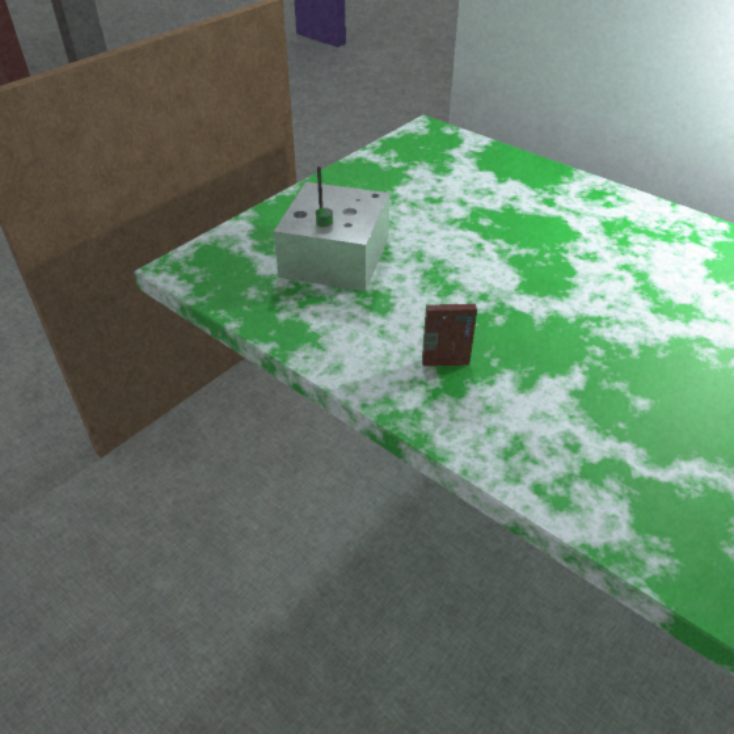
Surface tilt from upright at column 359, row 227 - 90°
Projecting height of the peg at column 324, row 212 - 1.4cm
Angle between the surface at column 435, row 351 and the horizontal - 90°
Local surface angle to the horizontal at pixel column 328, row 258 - 90°
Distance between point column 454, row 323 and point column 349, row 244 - 17.3cm
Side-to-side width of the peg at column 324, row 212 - 2.1cm
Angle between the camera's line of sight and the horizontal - 44°
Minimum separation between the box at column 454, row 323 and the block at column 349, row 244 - 13.5cm
